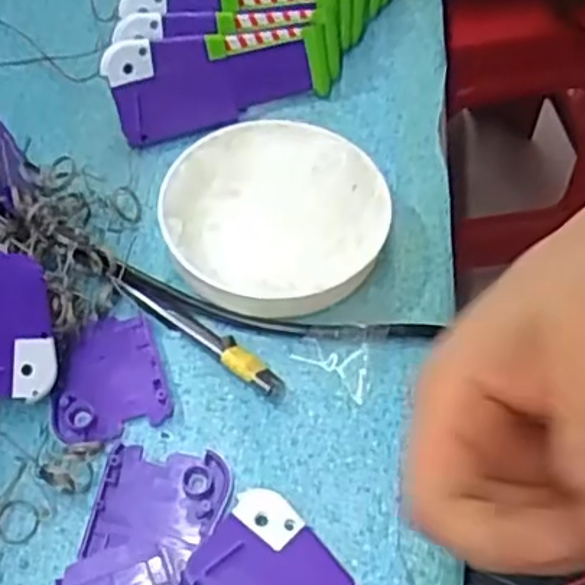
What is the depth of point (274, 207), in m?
0.374
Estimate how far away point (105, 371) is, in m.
0.360
